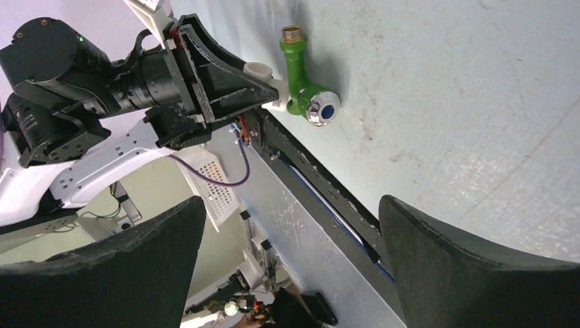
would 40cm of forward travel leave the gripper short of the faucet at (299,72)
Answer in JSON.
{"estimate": false}
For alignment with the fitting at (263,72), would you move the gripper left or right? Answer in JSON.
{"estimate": "left"}
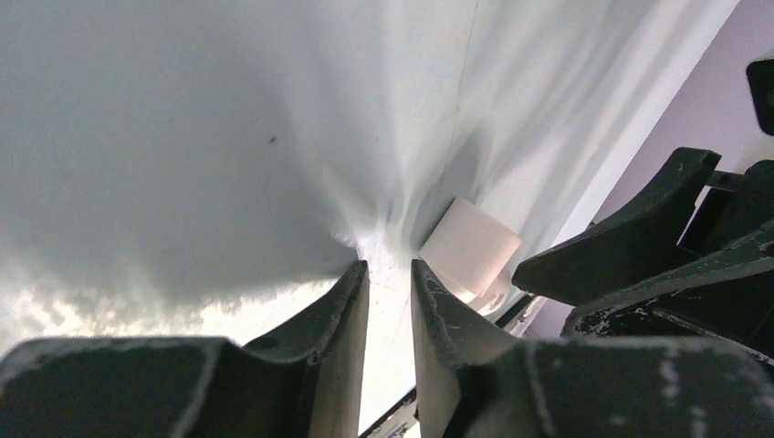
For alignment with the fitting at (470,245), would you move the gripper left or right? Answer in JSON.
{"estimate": "right"}
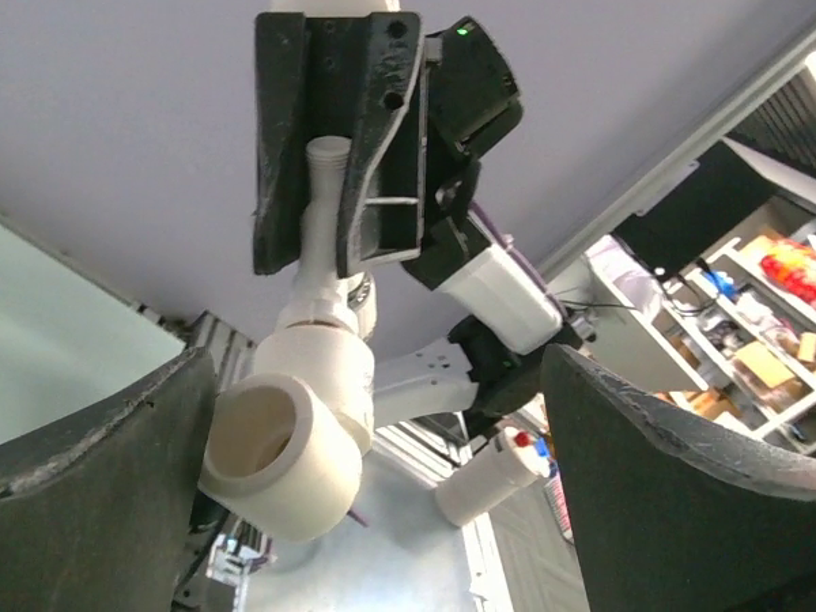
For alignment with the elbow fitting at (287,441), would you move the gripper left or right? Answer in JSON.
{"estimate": "left"}
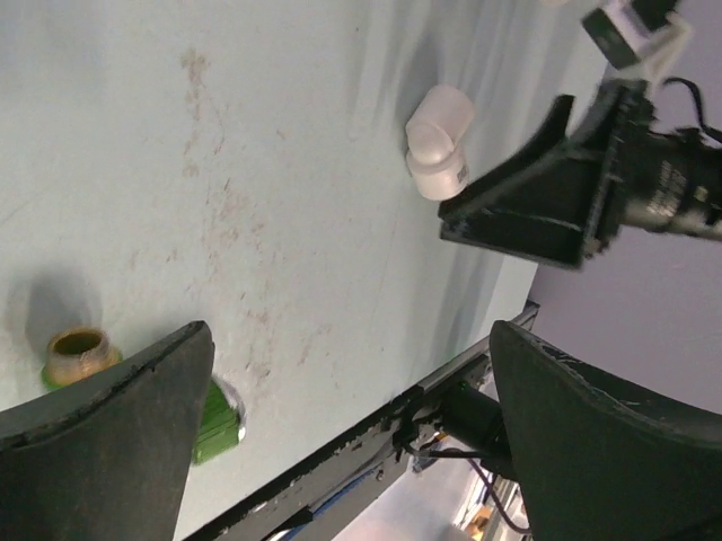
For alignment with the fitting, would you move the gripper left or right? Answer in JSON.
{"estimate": "right"}
